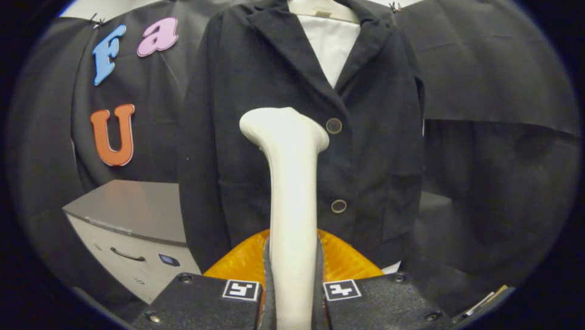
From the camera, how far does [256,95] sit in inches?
9.15

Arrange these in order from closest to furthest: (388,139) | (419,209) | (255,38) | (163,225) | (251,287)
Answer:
(251,287) < (255,38) < (388,139) < (163,225) < (419,209)

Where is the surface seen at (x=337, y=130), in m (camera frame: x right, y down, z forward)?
(0.060, -0.052, 0.251)

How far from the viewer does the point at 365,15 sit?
233 mm

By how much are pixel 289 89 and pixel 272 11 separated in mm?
167

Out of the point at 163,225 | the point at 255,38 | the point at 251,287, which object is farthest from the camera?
the point at 163,225

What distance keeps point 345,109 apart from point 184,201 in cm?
26.2

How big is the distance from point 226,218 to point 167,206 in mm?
244

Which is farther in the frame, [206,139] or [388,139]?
[388,139]

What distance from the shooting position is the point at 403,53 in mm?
263

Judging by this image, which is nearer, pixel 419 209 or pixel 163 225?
pixel 163 225

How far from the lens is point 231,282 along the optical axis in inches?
2.72

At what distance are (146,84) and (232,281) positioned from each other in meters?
0.81

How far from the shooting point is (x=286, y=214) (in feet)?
0.39

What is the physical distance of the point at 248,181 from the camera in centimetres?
24.3

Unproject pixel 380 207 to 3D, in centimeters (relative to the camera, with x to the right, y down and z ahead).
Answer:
(13.7, 7.8, 27.8)

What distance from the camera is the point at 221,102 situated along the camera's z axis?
0.23 metres

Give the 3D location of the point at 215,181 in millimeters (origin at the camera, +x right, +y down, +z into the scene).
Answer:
(-102, 25, 243)

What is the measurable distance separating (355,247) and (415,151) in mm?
208

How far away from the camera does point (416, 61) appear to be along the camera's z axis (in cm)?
27.9

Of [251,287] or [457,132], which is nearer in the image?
[251,287]

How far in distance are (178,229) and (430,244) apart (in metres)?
1.08

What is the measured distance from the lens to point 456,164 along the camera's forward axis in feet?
2.01
